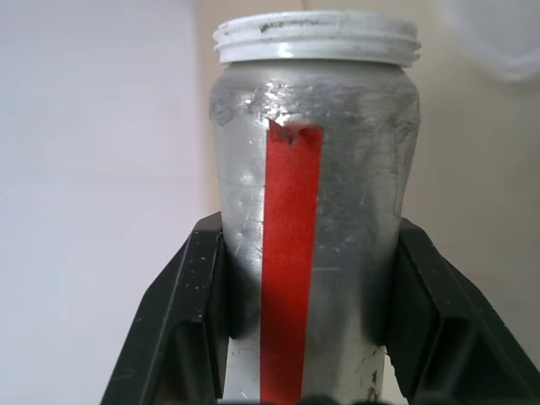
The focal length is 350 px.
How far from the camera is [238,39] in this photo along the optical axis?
0.062 meters

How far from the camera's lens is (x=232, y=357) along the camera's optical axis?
0.080 meters

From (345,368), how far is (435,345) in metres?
0.020

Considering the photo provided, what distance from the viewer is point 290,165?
59mm

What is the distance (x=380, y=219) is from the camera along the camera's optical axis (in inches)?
2.53

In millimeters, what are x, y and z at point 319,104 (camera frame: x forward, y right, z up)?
(57, 8, 16)

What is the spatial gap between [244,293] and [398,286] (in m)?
0.032

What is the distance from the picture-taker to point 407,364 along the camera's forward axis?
0.068 metres

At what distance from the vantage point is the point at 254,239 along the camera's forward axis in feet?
0.215

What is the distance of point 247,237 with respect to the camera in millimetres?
66

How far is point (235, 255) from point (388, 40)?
0.160ft

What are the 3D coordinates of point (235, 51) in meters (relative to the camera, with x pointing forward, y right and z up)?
(0.063, -0.006, 0.028)

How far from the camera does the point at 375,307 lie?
72 mm

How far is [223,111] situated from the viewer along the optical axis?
65 mm

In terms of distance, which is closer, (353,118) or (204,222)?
(353,118)

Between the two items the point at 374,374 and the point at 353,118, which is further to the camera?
the point at 374,374

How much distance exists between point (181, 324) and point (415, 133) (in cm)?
5.4

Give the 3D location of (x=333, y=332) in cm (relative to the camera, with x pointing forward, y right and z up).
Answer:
(6.9, 1.3, -2.6)
